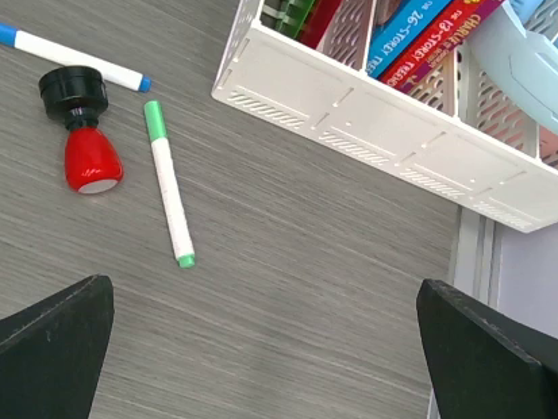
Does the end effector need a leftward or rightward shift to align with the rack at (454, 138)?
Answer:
Right.
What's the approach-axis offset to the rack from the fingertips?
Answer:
22.1 cm.
